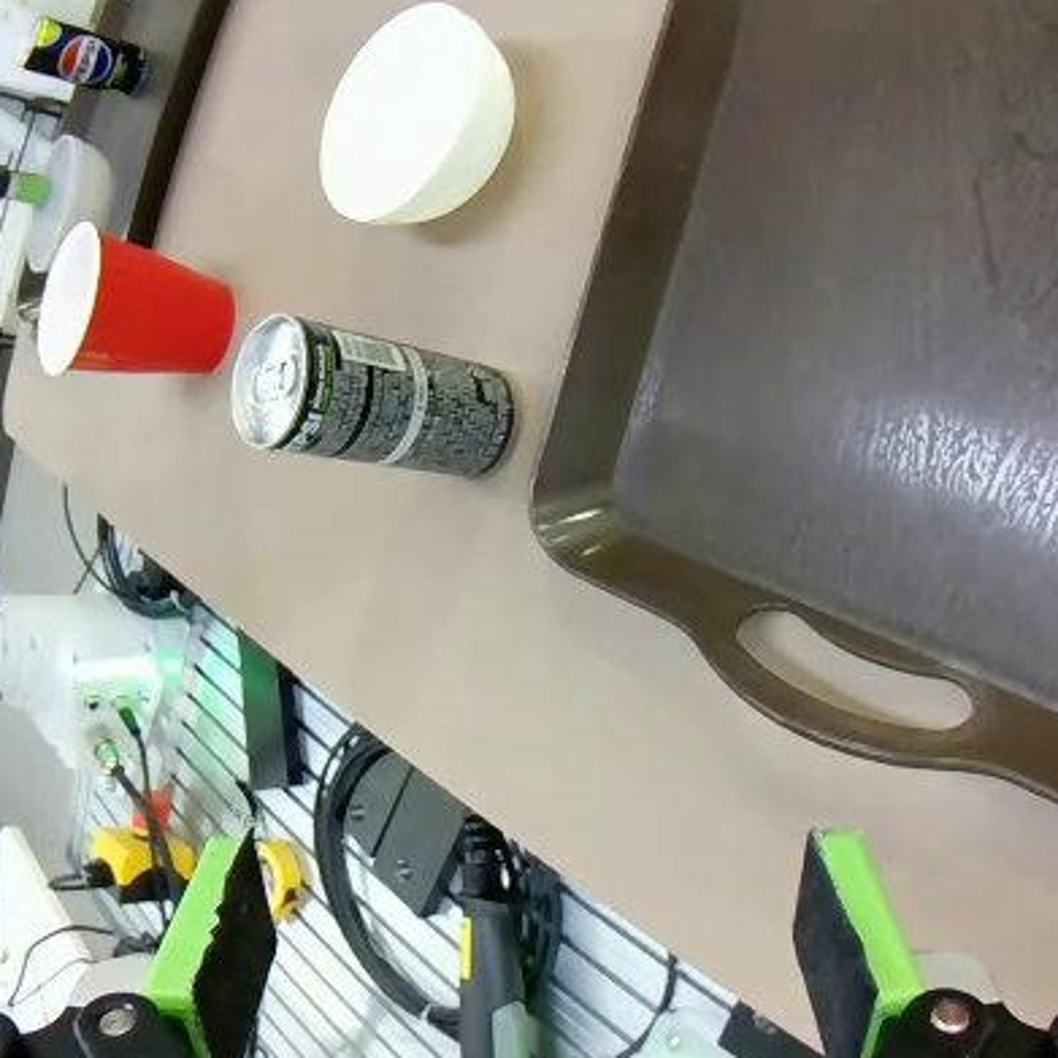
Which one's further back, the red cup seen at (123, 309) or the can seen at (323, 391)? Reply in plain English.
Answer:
Of the red cup seen at (123, 309) and the can seen at (323, 391), the more remote from the camera is the red cup.
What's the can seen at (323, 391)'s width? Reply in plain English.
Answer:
Width-wise, the can seen at (323, 391) comes in at 0.049 meters.
